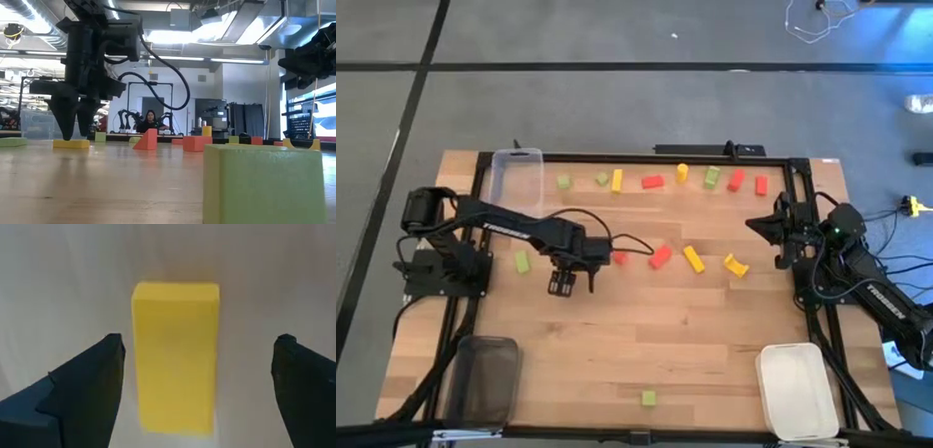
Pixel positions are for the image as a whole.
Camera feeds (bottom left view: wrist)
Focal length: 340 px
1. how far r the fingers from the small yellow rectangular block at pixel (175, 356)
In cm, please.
0.9 cm
